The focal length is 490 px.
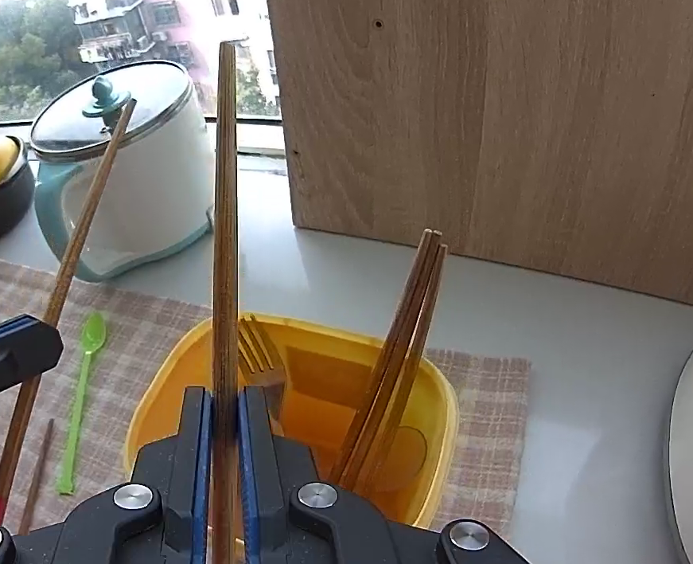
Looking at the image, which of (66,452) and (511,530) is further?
(66,452)

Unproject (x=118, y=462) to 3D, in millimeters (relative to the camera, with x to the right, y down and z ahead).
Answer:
(-170, 142, 331)

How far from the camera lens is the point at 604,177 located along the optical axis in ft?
1.19

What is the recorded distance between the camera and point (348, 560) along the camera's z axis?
0.07 meters

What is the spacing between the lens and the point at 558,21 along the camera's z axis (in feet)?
0.96

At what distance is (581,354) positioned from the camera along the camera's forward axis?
0.38 metres

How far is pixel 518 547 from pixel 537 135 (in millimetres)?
298

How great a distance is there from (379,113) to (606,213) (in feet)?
0.70

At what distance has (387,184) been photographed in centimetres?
42.8

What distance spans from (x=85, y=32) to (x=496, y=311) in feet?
1.90

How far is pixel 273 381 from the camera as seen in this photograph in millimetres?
265

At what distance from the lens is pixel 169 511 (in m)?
0.07

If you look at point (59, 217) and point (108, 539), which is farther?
point (59, 217)

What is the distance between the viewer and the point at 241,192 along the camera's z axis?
530 millimetres

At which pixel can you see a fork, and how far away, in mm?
(257,350), 260 mm

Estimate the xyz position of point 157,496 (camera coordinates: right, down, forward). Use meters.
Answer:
(-0.030, 0.037, 0.073)

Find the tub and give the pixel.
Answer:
[424, 462]

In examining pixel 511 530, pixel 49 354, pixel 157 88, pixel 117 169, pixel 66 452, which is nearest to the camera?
pixel 49 354

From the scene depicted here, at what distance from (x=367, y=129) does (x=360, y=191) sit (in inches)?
2.45
